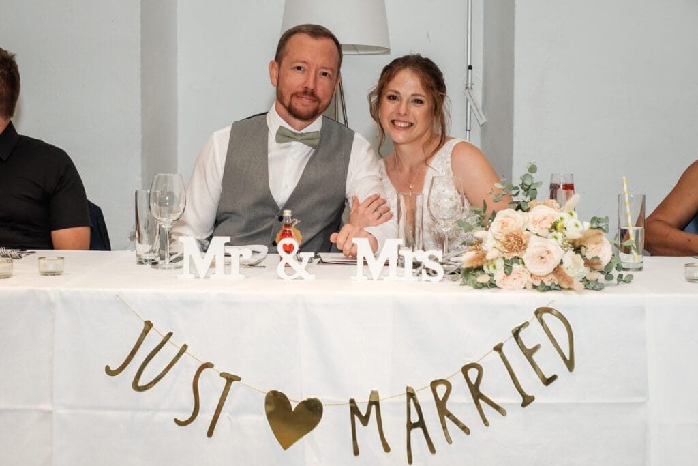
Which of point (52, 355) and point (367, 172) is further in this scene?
point (367, 172)

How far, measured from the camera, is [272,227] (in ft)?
8.28

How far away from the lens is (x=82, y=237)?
252 centimetres

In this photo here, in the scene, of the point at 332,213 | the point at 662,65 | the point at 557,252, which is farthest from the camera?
the point at 662,65

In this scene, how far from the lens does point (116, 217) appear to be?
3.25m

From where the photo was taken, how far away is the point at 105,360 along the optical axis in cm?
154

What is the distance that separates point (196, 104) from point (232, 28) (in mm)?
421

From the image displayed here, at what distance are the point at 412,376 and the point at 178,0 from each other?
282cm

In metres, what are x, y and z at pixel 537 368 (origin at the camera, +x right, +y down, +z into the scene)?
(0.38, 0.27, 1.50)

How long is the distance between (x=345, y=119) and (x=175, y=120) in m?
0.91

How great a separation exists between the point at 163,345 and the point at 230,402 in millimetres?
182

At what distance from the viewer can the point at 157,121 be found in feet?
11.2

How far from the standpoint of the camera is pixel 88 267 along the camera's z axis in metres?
1.79

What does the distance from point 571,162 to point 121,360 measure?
2344 millimetres

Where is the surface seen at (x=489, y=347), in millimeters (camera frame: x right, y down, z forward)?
(284, 232, 1508)

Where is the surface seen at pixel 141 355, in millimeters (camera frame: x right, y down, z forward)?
(-429, 252, 1538)

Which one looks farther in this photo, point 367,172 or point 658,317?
point 367,172

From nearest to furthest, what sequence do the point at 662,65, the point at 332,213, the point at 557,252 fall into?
the point at 557,252
the point at 332,213
the point at 662,65

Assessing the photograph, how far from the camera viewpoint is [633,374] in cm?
151

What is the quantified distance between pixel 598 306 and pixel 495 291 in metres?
0.20

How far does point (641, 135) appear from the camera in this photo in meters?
3.28

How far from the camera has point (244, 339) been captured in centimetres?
153

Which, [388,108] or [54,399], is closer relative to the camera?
[54,399]
